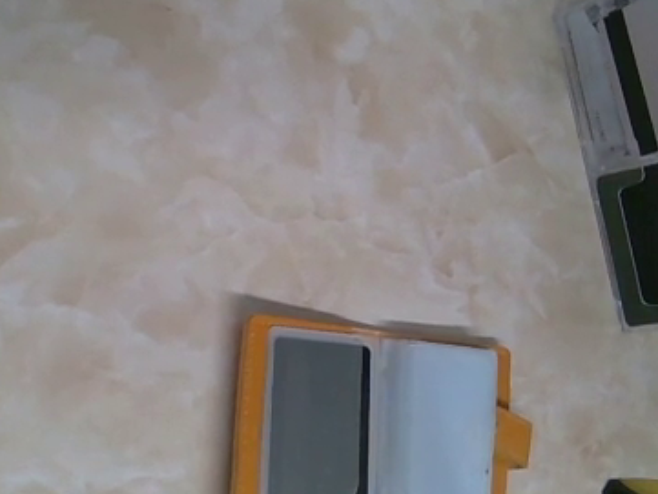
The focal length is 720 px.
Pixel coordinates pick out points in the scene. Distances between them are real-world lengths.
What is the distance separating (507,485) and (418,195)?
15.7cm

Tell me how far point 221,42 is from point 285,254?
0.102m

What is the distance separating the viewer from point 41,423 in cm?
26.1

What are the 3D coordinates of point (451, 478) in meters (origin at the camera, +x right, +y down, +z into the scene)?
(0.057, 0.109, 0.348)

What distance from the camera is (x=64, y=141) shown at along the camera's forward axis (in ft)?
0.923

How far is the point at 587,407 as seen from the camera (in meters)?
0.425

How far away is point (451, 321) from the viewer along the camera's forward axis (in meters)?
0.379

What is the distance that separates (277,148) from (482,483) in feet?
0.620

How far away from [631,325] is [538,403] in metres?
0.087

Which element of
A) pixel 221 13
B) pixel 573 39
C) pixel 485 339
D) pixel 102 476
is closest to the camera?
pixel 102 476

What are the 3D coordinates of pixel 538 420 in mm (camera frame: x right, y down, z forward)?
(111, 93, 402)

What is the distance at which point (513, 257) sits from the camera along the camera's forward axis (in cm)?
40.9

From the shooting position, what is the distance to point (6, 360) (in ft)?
0.845

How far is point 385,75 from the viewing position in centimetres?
37.8

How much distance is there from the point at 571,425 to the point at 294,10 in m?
0.270

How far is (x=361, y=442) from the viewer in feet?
1.065

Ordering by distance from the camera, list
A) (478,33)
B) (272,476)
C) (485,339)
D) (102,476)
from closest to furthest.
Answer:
(102,476) → (272,476) → (485,339) → (478,33)

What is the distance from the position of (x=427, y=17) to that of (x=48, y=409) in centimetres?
28.2

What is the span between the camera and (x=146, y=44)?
30.7 centimetres

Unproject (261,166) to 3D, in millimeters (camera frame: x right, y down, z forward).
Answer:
(-32, -37, 330)

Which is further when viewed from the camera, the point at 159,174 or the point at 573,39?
the point at 573,39

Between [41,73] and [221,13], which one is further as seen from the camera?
[221,13]

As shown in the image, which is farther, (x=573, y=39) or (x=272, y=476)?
(x=573, y=39)
